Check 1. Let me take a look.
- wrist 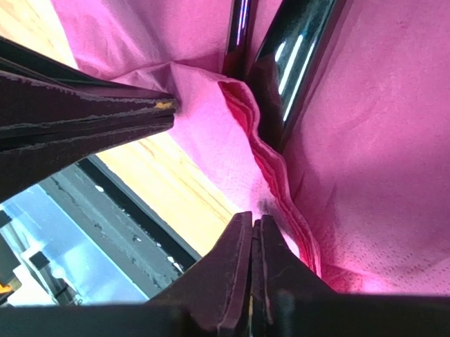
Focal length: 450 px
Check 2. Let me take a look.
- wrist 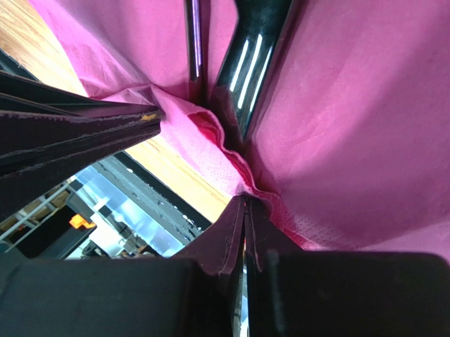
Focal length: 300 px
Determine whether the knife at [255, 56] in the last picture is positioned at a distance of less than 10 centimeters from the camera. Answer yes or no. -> yes
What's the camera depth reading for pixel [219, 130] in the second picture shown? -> From where the picture was taken, pixel [219, 130] in the second picture shown is about 10.8 centimeters away.
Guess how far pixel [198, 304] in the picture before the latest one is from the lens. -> The scene depth at pixel [198, 304] in the picture before the latest one is 7.7 centimeters.
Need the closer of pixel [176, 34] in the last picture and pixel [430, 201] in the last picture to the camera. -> Pixel [176, 34] in the last picture and pixel [430, 201] in the last picture differ in depth, and the closer of them is pixel [430, 201] in the last picture.
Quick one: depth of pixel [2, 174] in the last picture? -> The range from the camera to pixel [2, 174] in the last picture is 9.2 centimeters.
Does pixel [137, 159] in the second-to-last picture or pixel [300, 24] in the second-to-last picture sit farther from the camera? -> Depth comparison of pixel [137, 159] in the second-to-last picture and pixel [300, 24] in the second-to-last picture: the farther is pixel [137, 159] in the second-to-last picture.
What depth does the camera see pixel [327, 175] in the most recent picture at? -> The estimated depth of pixel [327, 175] in the most recent picture from the camera is 9.1 centimeters.
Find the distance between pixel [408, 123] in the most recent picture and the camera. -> The image puts pixel [408, 123] in the most recent picture at a depth of 6.1 centimeters.
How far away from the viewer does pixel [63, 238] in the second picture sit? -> Looking through the camera, pixel [63, 238] in the second picture is about 372.8 centimeters away.
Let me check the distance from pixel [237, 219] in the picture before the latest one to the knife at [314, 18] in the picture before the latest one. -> A straight line from pixel [237, 219] in the picture before the latest one to the knife at [314, 18] in the picture before the latest one would be 6.4 centimeters long.
